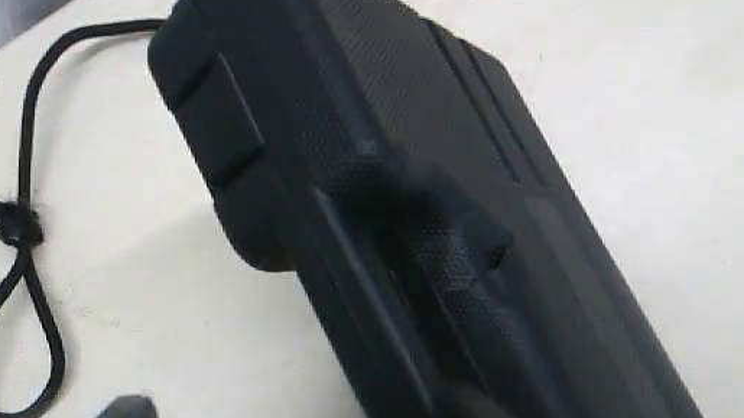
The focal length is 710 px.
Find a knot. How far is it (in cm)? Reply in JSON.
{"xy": [15, 223], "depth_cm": 39.7}
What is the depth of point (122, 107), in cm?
40.7
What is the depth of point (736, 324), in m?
0.350
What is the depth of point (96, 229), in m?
0.397
